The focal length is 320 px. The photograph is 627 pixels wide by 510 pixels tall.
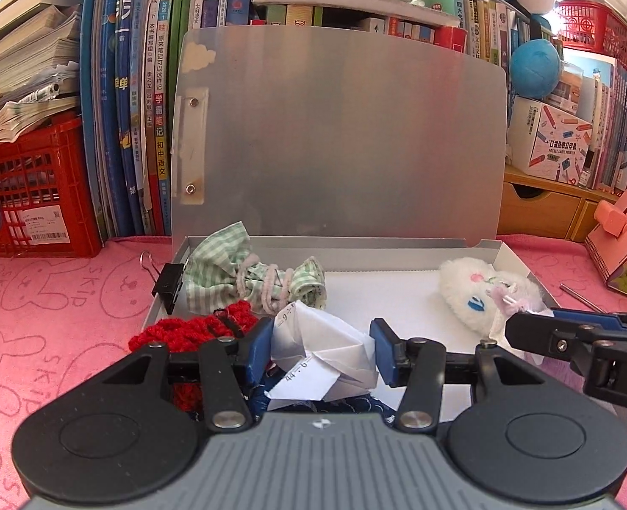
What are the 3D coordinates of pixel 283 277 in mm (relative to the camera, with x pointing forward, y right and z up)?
(208, -20, -15)

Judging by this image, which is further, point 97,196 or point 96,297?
point 97,196

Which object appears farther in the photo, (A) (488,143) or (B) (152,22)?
(A) (488,143)

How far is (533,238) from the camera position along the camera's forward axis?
33.5 centimetres

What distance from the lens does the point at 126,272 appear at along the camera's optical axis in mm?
247

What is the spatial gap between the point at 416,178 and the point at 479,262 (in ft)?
0.312

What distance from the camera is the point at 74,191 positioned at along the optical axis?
0.750 ft

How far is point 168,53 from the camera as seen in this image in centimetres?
21.7

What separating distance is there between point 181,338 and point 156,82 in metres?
0.221

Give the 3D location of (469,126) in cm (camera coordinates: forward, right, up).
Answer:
(25.9, 14.9, 12.3)

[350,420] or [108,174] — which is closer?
[350,420]

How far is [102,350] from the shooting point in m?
0.175

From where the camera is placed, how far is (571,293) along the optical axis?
0.264m

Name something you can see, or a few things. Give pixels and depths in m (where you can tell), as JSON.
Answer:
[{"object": "open silver box", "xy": [324, 241], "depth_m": 0.256}, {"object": "black binder clip", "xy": [167, 282], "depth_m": 0.195}, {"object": "red crate", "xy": [31, 188]}, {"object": "folded white paper", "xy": [320, 360], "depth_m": 0.125}, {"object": "green checked cloth", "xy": [248, 273], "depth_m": 0.208}, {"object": "dark blue cloth", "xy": [328, 405]}]

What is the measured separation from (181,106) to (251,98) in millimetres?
60

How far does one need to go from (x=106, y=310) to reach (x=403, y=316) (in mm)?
229

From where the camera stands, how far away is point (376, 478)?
4.4cm

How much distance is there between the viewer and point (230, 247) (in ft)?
0.674
